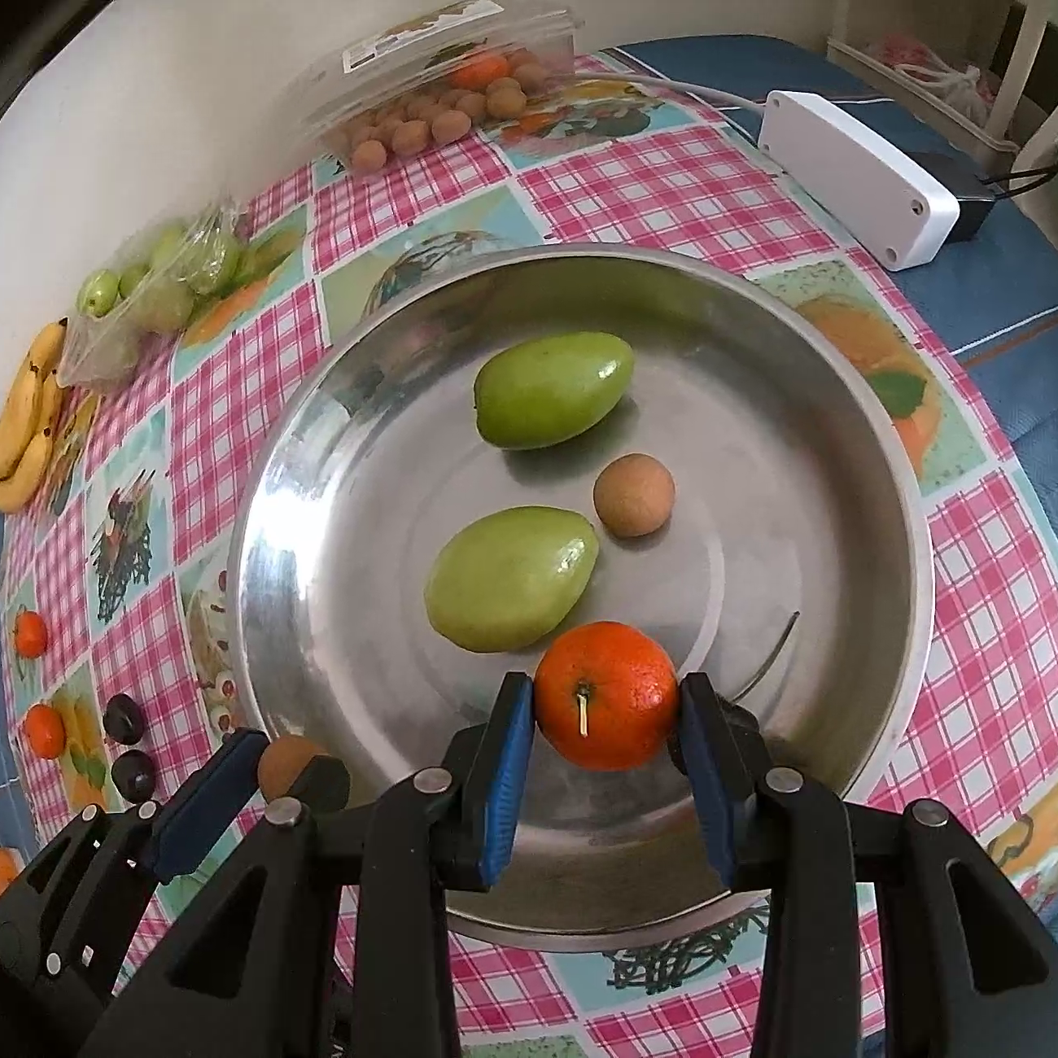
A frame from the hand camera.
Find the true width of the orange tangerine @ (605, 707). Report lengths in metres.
0.033m
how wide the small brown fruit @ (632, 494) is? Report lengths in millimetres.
25mm
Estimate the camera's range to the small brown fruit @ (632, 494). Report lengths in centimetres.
14.4cm
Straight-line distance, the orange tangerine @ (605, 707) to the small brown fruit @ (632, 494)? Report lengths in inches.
2.5in
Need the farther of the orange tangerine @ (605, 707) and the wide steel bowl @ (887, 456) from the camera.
the wide steel bowl
